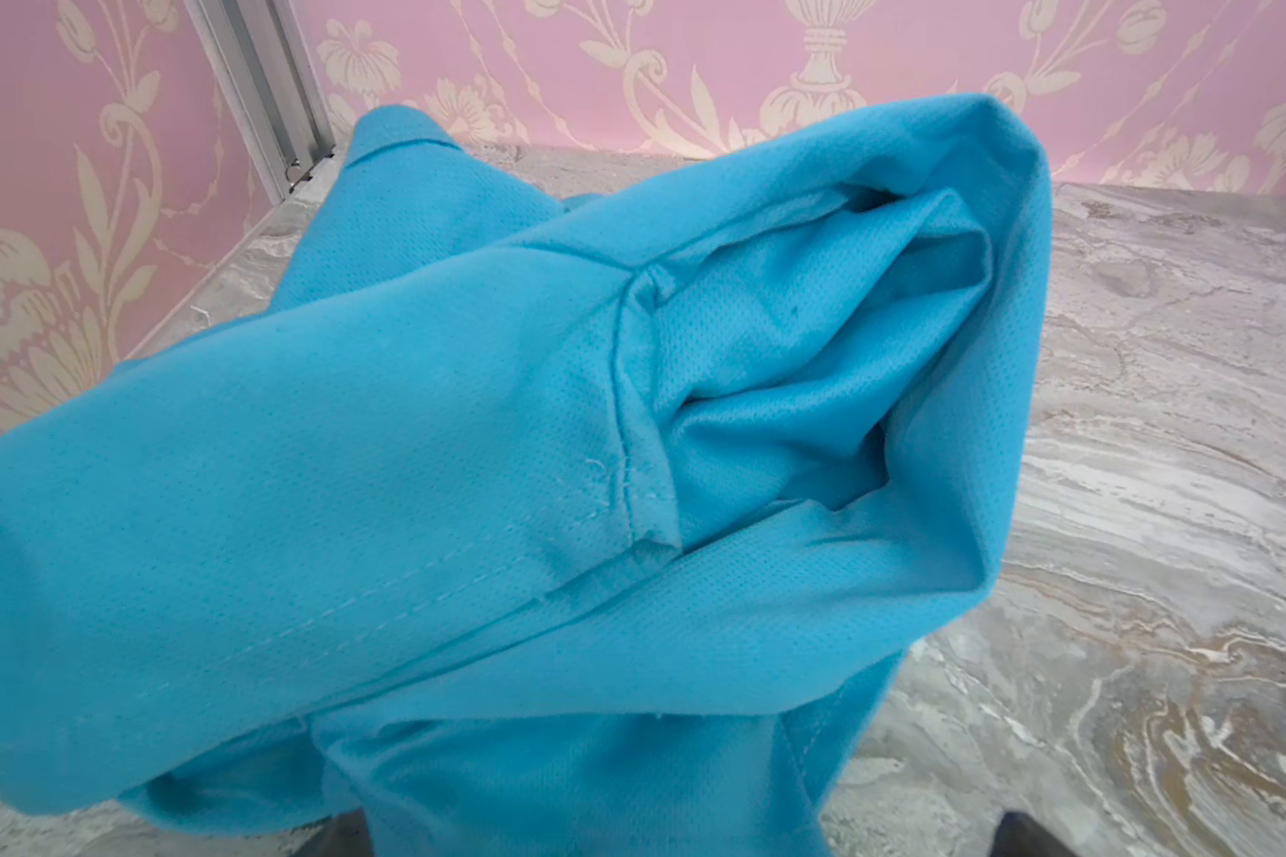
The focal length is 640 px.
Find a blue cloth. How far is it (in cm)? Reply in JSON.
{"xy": [500, 552], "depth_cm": 12.1}
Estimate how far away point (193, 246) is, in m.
0.353
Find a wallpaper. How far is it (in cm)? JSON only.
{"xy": [20, 185], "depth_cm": 26.3}
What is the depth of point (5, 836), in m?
0.142
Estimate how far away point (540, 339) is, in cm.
12.1
